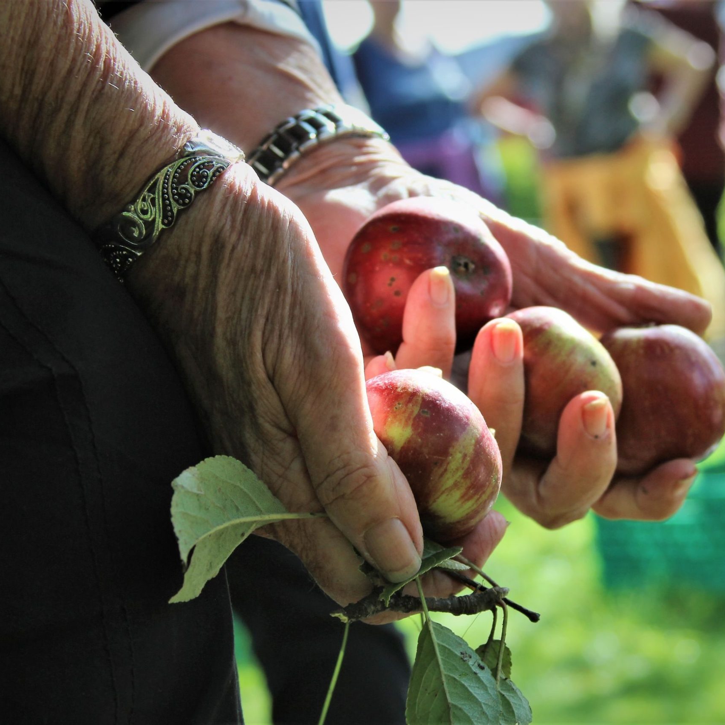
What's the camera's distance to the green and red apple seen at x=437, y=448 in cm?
Estimated at 58cm.
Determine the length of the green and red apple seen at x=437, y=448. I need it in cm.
Looks like 7cm.
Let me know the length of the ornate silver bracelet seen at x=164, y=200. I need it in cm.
I'd put the ornate silver bracelet seen at x=164, y=200 at 6cm.
